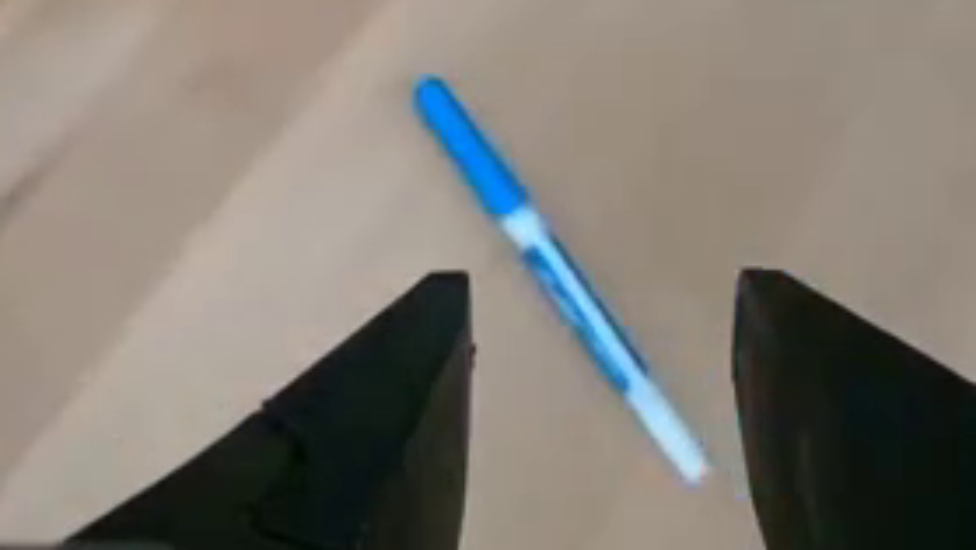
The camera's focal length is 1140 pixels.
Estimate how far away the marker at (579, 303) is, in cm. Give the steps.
Actual span ≈ 13.9 cm
Edges: (420, 79), (702, 476)
Apparent span = √((702 − 420)² + (476 − 79)²) = 487 px
Depth = focal length × actual span / apparent span = 1140 × 13.9 / 487 = 32.5 cm
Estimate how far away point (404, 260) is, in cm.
33.0
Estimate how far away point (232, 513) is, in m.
0.06
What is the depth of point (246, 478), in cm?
6.5
